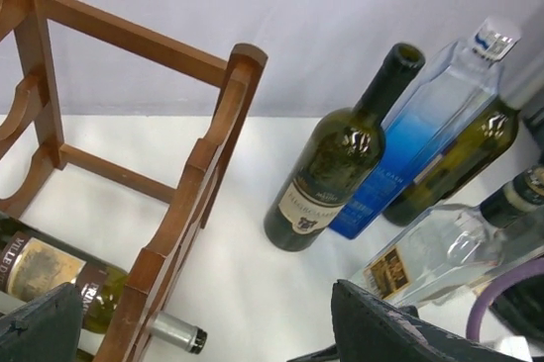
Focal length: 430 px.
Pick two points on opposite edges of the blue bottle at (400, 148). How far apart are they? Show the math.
True size ≈ 30.1 cm
Opposite edges: (330, 227), (512, 24)
Size in the image = √((512 − 330)² + (227 − 24)²) = 273 px
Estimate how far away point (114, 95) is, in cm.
60.8
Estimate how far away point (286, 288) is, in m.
0.55
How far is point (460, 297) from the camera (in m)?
0.59
